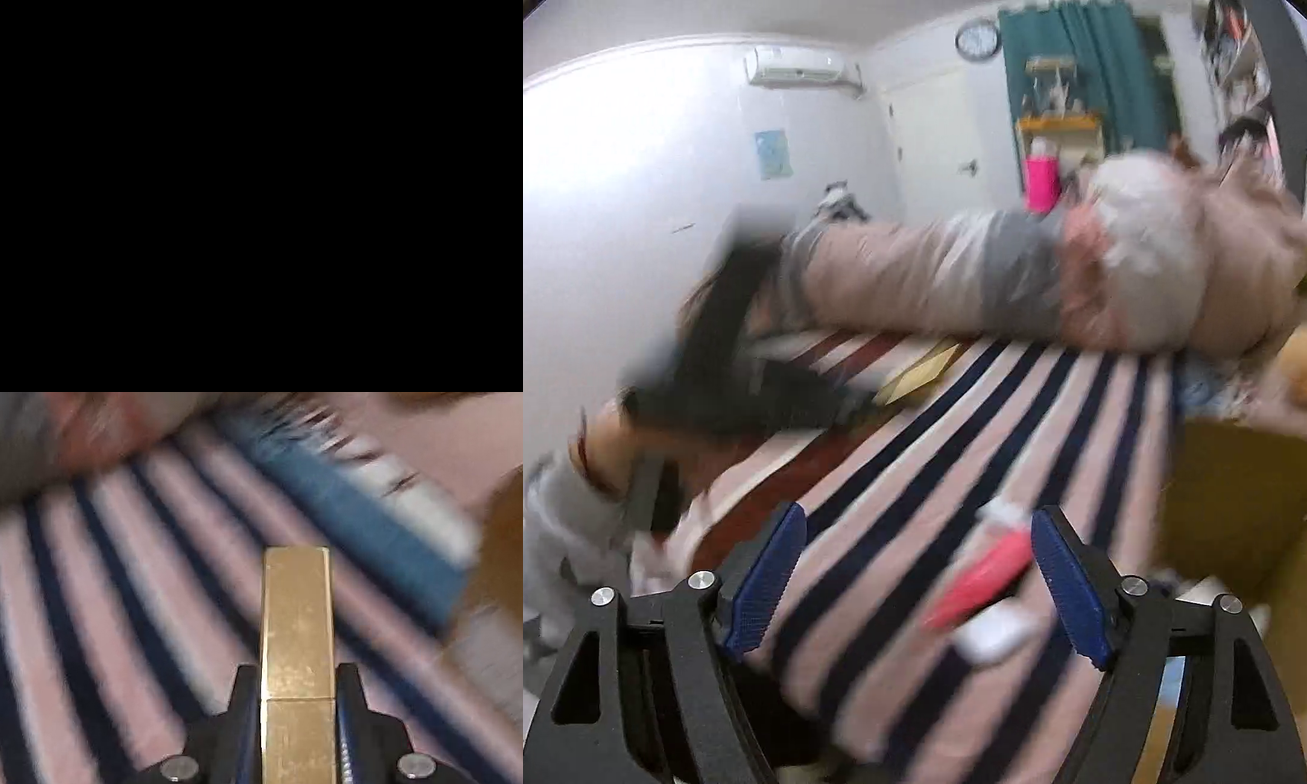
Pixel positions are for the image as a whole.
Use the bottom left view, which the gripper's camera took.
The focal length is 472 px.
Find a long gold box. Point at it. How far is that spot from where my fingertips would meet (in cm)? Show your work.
Where the fingertips would meet: pixel (295, 678), depth ≈ 13.1 cm
Long gold box: pixel (297, 650), depth ≈ 11.3 cm
Ahead = object depth - fingertip depth = 11.3 - 13.1 = -1.8 cm
Right of the fingertips ≈ 0.0 cm
Down from the fingertips ≈ -1.2 cm
Distance = sqrt(ahead^2 + right^2 + down^2) = sqrt((-1.8)^2 + 0.0^2 + (-1.2)^2) = 2.2 cm
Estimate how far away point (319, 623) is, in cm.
11.7
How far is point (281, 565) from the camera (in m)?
0.128
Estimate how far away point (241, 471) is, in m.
0.554
